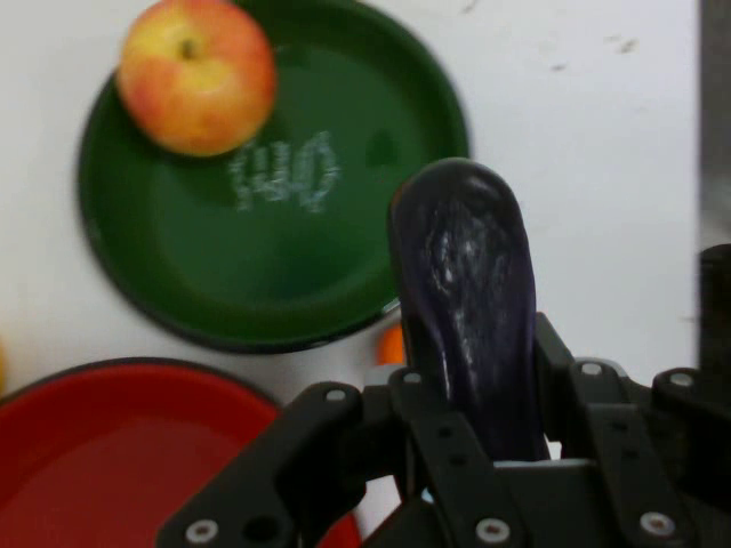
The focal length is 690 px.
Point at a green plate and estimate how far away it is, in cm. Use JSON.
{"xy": [252, 250], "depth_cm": 39.8}
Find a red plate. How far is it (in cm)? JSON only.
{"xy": [112, 444], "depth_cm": 36.4}
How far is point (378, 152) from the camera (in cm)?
41.4
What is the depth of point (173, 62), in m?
0.354
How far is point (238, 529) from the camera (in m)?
0.102
